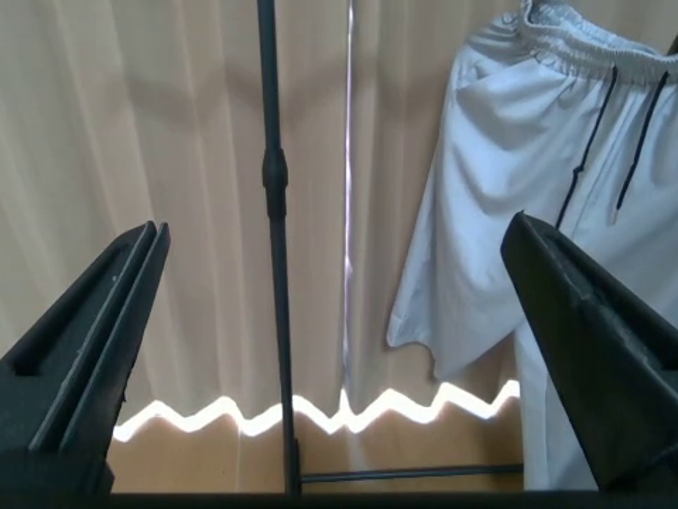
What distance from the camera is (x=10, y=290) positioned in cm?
96.6

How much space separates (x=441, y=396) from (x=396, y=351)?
0.231m

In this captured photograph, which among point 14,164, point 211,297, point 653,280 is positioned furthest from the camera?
point 211,297

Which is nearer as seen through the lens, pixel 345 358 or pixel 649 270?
pixel 649 270

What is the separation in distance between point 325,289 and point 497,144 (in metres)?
0.507

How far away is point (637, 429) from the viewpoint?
0.332 feet

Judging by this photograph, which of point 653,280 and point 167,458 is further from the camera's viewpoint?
point 167,458

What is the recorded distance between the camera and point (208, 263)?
3.286 feet

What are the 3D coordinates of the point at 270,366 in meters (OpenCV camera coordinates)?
(-0.181, 0.290, 1.178)

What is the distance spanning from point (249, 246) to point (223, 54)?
37.8cm

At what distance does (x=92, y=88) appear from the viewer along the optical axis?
775mm

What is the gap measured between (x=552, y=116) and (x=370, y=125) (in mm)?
318

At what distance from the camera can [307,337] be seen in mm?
1142

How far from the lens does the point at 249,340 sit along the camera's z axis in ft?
3.631

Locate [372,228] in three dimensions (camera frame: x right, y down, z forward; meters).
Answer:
(0.063, -0.053, 0.966)

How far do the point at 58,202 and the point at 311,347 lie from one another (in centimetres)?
65.7

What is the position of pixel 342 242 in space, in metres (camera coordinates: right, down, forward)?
(0.002, -0.025, 0.986)

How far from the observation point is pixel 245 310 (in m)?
1.059

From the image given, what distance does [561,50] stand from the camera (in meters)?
0.588

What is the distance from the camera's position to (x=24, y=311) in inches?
39.44

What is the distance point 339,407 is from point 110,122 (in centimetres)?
91.4

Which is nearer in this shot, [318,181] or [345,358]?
[318,181]

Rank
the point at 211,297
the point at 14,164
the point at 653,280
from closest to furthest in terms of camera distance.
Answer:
1. the point at 653,280
2. the point at 14,164
3. the point at 211,297
